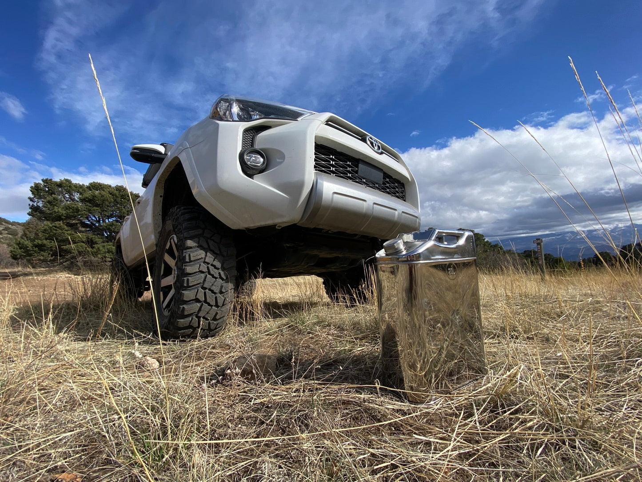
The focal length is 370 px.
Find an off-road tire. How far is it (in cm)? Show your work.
Pixel: (193, 274)
Opposite edges: (190, 337), (196, 207)
Apparent size = √((196 − 190)² + (337 − 207)²) = 130 px
Real size ≈ 88.4 cm
Distance from the camera = focal length × real size / apparent size = 370 × 88.4 / 130 = 251.6 cm
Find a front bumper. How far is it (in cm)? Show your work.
Pixel: (297, 178)
Opposite edges: (185, 158), (416, 199)
Apparent size = √((416 − 185)² + (199 − 158)²) = 235 px
Real size ≈ 154.6 cm
Distance from the camera = focal length × real size / apparent size = 370 × 154.6 / 235 = 243.4 cm
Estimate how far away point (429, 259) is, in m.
1.565
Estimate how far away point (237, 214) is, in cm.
249.4
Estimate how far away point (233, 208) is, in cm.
248.1
